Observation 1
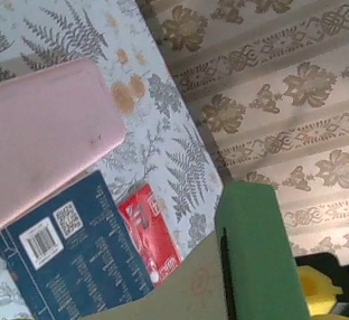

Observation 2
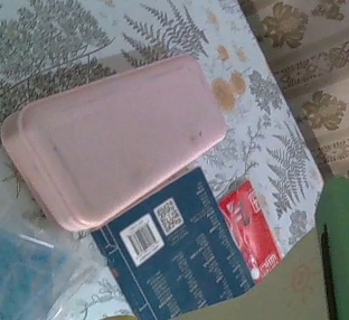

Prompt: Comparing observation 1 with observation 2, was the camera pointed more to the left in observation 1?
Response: no

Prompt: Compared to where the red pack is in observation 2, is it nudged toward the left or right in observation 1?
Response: left

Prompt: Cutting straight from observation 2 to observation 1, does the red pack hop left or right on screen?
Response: left

